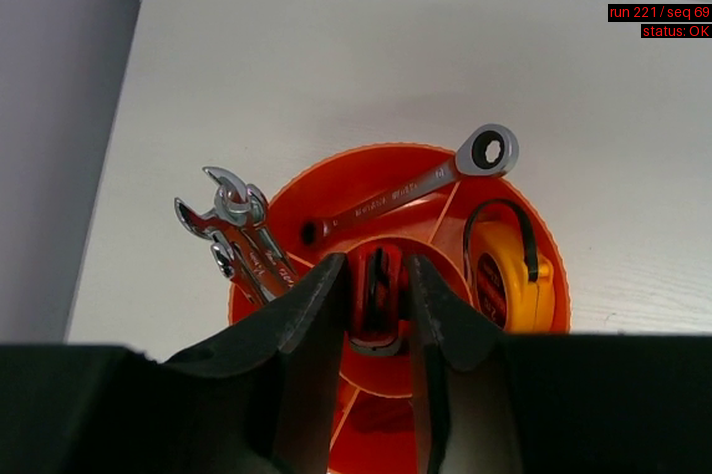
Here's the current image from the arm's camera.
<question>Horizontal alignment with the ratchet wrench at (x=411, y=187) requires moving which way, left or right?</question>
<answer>Right.</answer>
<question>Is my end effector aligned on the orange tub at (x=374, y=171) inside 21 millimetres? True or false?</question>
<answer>False.</answer>
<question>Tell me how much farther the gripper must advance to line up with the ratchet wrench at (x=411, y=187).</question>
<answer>69 millimetres.</answer>
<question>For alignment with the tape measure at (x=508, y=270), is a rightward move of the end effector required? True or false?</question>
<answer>True.</answer>
